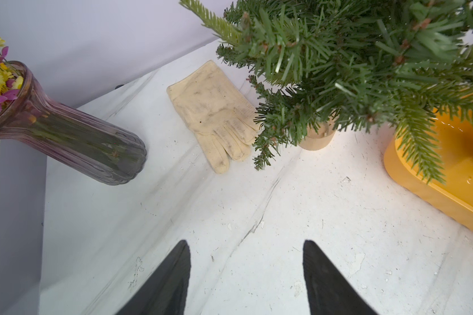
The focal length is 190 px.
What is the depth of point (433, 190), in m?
0.252
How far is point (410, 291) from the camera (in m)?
0.254
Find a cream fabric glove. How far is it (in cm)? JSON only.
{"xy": [216, 114], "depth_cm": 40.4}
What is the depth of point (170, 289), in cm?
7.3
